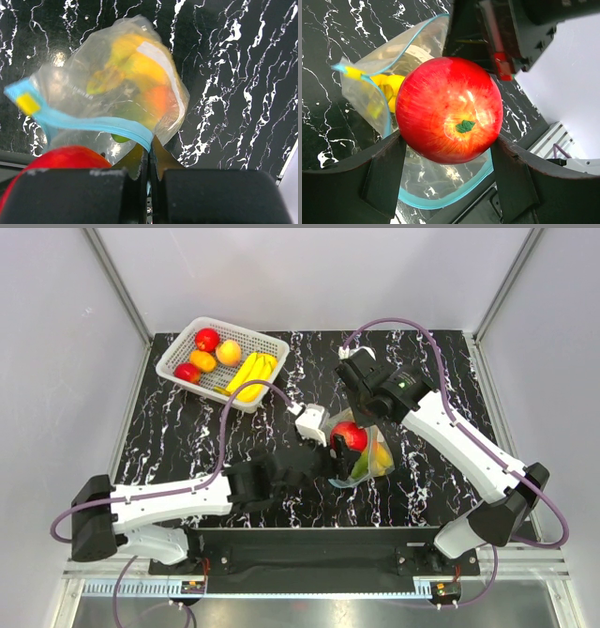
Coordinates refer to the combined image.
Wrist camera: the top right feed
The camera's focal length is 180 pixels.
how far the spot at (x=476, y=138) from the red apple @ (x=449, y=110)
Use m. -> About 0.024 meters.
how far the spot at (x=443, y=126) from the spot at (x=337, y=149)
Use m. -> About 0.291 meters.
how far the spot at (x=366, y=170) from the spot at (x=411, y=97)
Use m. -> About 0.047 meters.
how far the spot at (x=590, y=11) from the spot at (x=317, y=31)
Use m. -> About 0.474 meters.
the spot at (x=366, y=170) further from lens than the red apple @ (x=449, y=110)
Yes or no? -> no
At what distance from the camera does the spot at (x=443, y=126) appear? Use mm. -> 105 millimeters.
